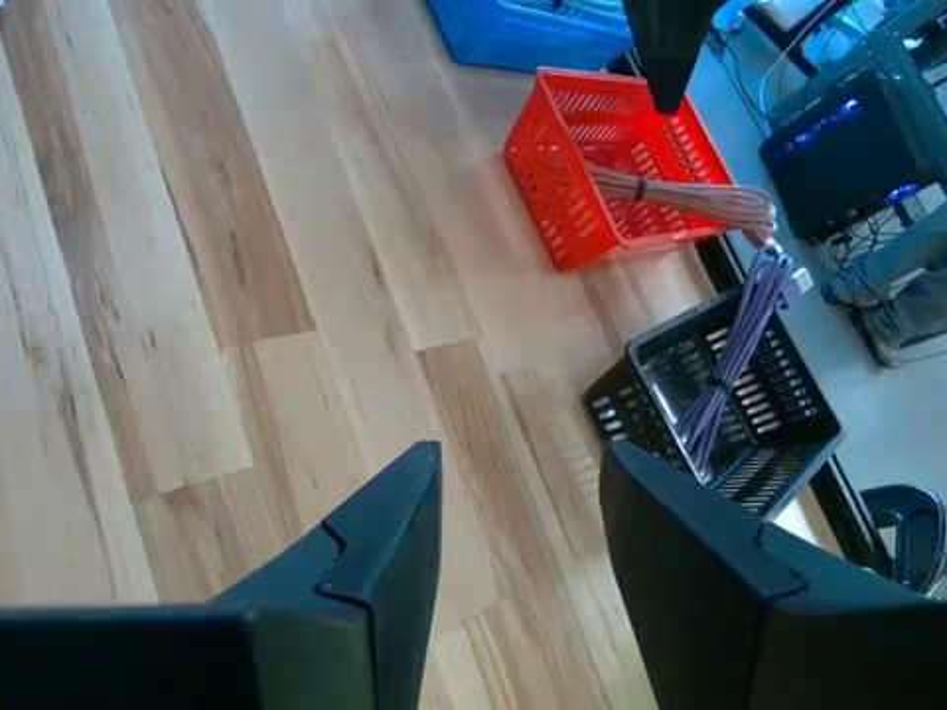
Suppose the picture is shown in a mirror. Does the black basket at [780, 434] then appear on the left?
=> Yes.
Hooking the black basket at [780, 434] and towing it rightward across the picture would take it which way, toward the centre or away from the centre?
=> Away from the centre.
